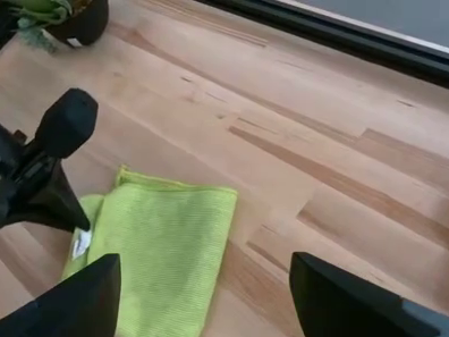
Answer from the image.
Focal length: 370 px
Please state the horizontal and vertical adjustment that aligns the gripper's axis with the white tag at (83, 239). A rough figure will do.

11 centimeters left, 11 centimeters down

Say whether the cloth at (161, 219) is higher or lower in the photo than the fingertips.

higher

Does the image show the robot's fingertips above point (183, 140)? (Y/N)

N

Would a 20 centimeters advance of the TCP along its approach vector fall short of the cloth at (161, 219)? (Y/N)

Y

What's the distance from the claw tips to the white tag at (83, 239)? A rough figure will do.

29 centimeters

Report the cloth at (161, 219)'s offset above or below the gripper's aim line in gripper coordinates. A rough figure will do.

9 centimeters down

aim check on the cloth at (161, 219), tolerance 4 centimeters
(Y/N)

N

